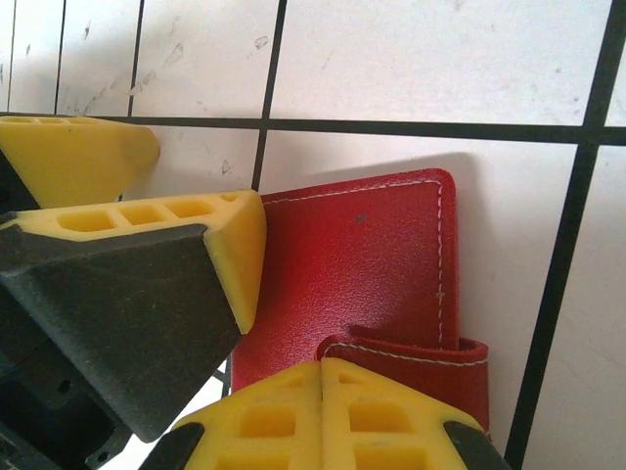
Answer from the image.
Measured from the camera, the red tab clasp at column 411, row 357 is eighty-nine millimetres away.
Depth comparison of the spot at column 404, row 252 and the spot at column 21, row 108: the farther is the spot at column 21, row 108.
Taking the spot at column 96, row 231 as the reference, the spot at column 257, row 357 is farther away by forty-six millimetres.
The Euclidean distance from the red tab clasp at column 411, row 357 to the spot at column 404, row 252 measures twenty-five millimetres.
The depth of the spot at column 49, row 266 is sixty-six millimetres.
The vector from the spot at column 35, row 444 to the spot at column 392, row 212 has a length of ninety-six millimetres.
